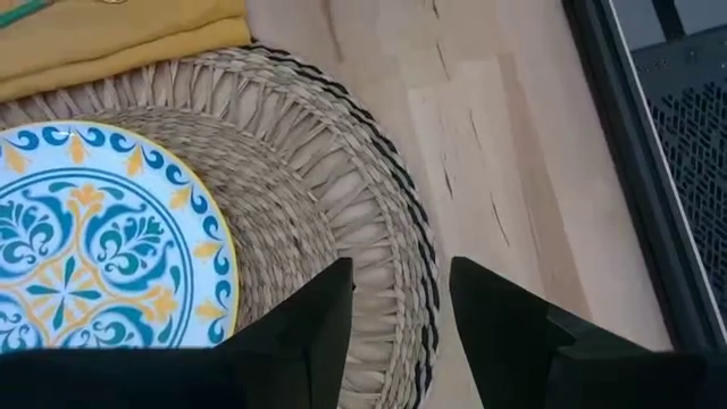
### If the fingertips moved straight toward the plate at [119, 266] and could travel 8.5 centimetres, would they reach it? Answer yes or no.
no

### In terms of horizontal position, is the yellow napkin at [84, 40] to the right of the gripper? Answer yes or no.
no

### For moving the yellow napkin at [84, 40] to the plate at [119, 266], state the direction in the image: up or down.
down

